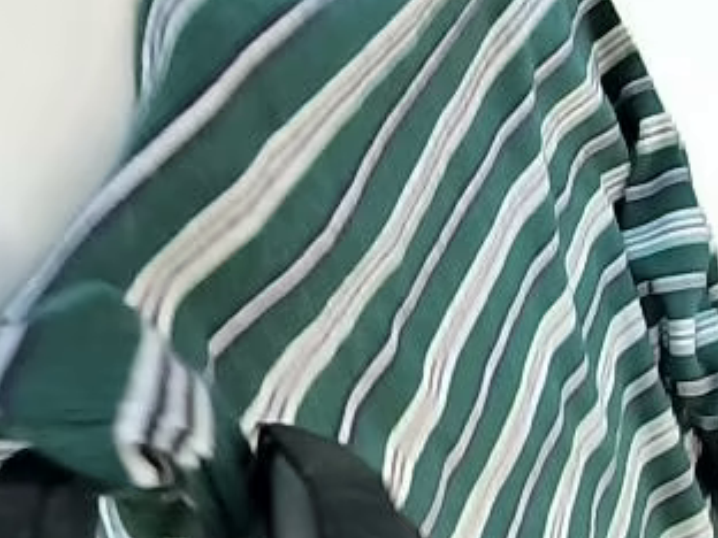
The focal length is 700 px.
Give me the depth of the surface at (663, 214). 327 mm
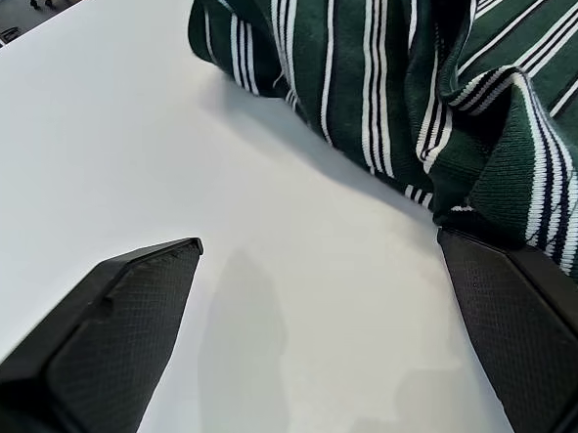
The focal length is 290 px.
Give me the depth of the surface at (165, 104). 194 mm
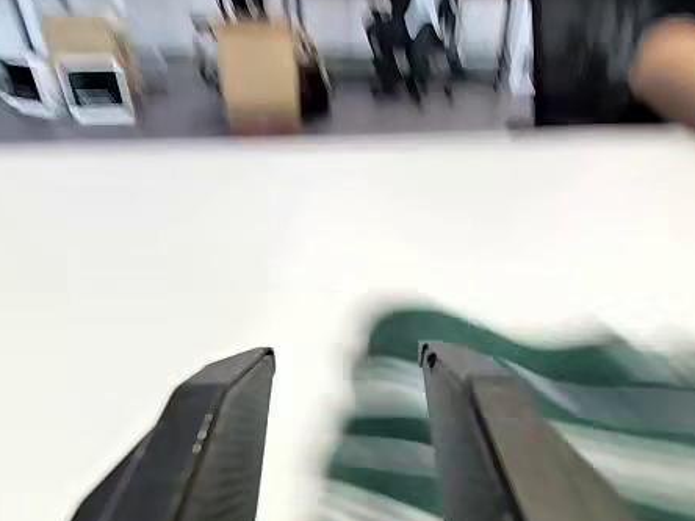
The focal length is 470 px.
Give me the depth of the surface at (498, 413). 66 mm
